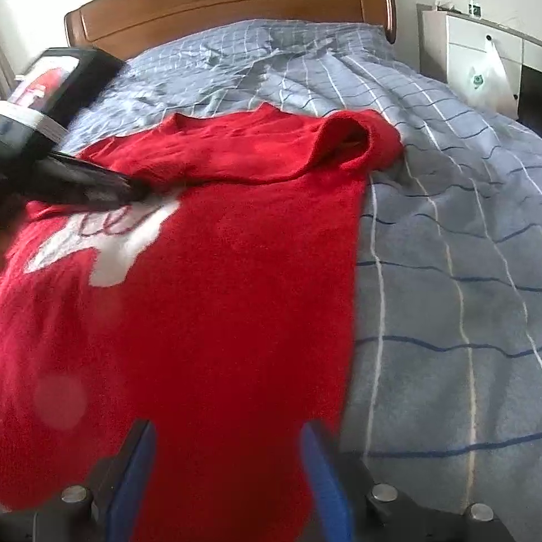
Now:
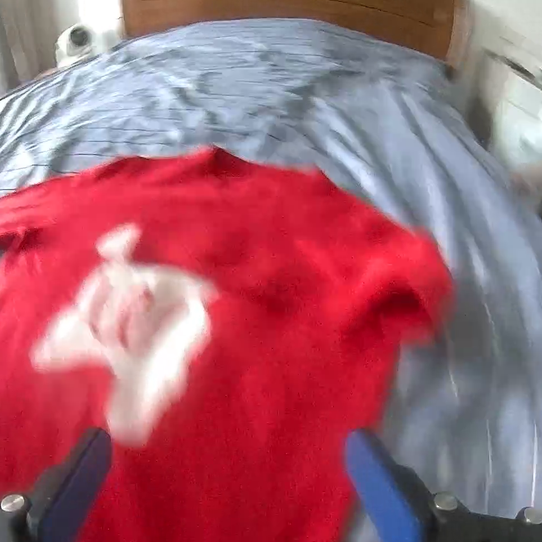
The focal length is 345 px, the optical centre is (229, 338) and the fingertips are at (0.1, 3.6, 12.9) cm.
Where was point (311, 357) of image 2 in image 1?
[278, 199]
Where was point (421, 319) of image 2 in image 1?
[377, 155]
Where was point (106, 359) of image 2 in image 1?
[92, 245]
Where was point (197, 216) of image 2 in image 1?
[165, 151]
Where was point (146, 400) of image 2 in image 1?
[129, 258]
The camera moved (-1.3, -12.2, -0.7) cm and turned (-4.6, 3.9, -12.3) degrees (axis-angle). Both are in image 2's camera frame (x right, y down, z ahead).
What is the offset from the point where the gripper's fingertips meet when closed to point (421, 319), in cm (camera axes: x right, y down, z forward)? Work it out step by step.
In image 1: (377, 155)
Lens distortion: too large to triangulate
Depth by eye ≈ 22.5 cm
Right of the camera ≈ 14.1 cm
Down from the camera ≈ -1.4 cm
From the fingertips = (right, down, depth) - fingertips = (14.1, -1.4, 22.5) - (0.1, 3.6, 12.9) = (14.0, -5.0, 9.6) cm
Would closing now pinch that exact spot? no
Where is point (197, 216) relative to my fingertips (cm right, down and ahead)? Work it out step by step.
In image 1: (165, 151)
Lens distortion: too large to triangulate
Depth by eye ≈ 30.9 cm
Right of the camera ≈ -3.0 cm
Down from the camera ≈ -11.5 cm
From the fingertips = (right, down, depth) - fingertips = (-3.0, -11.5, 30.9) - (0.1, 3.6, 12.9) = (-3.1, -15.1, 18.0) cm
Would closing now pinch that exact spot? no
